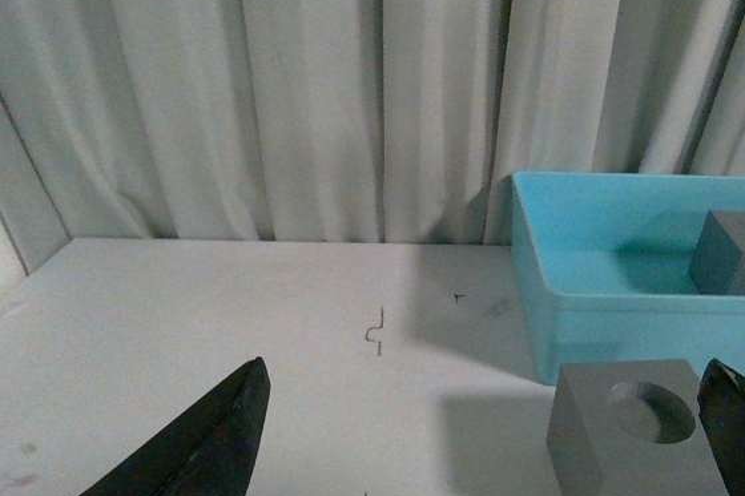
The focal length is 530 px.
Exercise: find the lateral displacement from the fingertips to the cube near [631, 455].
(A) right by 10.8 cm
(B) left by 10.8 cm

A

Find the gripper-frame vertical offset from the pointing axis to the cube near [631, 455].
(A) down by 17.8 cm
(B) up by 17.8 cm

A

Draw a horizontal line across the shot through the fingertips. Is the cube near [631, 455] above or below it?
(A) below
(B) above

A

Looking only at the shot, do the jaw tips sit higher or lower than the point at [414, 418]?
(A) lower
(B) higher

B

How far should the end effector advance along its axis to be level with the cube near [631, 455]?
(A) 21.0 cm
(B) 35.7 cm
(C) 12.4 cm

C

